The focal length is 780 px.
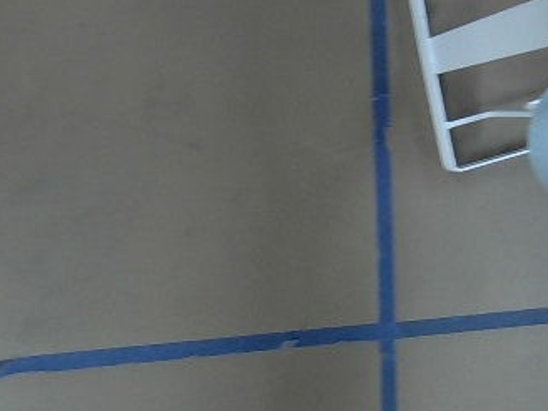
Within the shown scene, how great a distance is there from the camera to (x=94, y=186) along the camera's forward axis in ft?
1.38

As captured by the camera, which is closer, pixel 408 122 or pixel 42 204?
pixel 42 204

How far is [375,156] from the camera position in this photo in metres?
0.45

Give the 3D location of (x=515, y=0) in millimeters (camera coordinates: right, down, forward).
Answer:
(138, -117, 453)

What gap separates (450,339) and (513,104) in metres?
0.14

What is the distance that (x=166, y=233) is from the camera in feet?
1.41

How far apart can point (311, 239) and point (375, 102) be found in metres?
0.09

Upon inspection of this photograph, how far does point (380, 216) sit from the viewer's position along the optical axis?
450 millimetres

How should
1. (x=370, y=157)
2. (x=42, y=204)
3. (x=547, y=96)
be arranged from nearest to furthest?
(x=547, y=96) < (x=42, y=204) < (x=370, y=157)

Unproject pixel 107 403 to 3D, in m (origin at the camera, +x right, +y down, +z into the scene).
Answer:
(-0.094, 0.112, 0.432)

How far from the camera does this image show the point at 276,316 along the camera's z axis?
44.5 centimetres

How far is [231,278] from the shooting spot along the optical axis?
17.26 inches

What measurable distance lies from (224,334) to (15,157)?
14.9 centimetres

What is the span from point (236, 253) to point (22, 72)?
14.8cm

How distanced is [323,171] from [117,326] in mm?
145

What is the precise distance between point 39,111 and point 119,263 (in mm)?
91

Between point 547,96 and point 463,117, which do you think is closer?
point 547,96

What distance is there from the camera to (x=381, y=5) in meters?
0.44

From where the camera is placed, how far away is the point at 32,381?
16.69 inches

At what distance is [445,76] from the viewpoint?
44.8 cm

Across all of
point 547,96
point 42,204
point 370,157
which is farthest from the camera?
point 370,157

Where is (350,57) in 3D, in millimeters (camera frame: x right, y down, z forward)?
(42, -82, 440)
